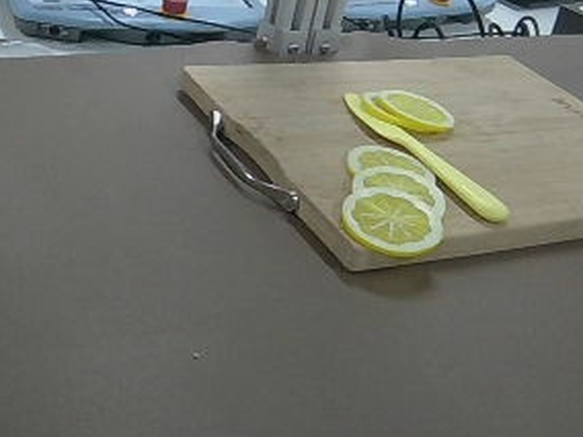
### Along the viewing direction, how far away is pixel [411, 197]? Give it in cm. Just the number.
58.5

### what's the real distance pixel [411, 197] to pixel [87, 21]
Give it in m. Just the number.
0.516

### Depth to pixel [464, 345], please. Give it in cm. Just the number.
52.2

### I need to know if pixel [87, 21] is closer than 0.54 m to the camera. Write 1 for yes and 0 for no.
0

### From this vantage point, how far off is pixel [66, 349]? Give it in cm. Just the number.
44.7

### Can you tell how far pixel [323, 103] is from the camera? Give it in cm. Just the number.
70.0

